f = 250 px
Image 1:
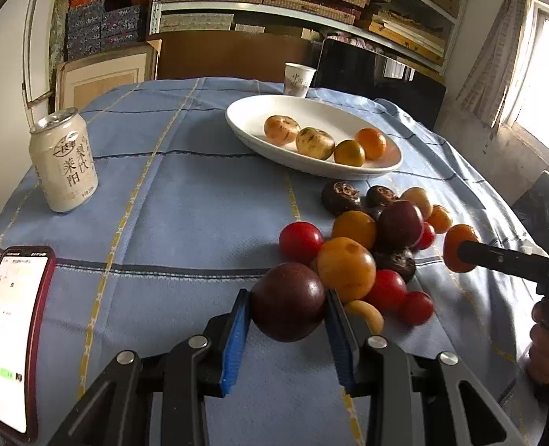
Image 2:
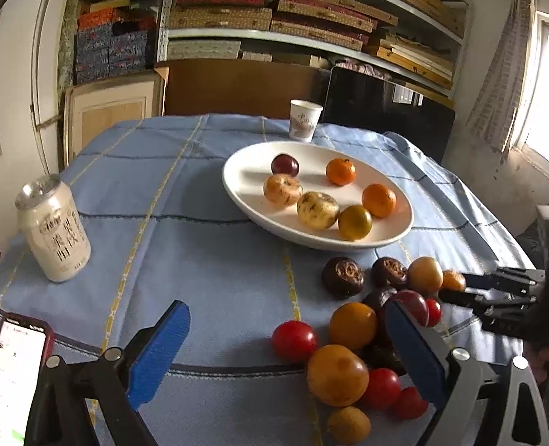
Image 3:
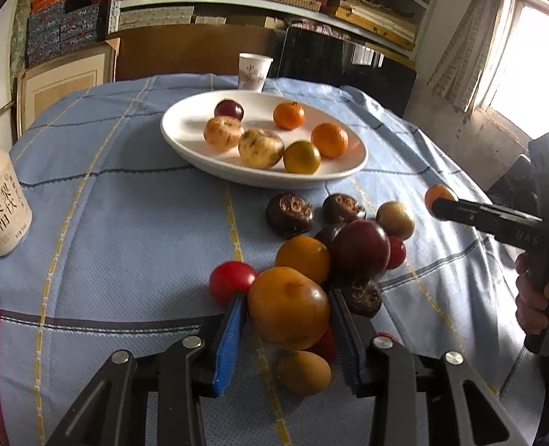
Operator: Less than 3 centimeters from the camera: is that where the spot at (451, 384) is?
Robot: nope
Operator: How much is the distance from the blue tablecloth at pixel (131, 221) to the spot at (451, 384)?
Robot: 23 centimeters
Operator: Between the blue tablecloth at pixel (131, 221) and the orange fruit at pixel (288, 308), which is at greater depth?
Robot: the blue tablecloth
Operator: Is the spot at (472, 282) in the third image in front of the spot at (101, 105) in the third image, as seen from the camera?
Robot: yep
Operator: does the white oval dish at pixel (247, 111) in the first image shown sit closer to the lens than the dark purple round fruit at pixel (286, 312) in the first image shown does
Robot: nope
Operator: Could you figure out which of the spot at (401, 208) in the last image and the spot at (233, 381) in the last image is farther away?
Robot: the spot at (401, 208) in the last image
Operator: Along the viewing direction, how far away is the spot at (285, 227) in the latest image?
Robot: 19 centimeters
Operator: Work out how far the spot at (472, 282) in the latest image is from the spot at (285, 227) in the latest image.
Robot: 22 centimeters
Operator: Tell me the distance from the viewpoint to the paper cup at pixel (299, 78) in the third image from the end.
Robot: 48 centimeters
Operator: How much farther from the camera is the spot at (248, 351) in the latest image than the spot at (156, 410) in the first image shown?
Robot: 4 centimeters
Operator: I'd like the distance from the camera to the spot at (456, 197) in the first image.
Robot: 34 centimeters
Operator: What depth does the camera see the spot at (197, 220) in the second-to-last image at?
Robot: 27 centimeters
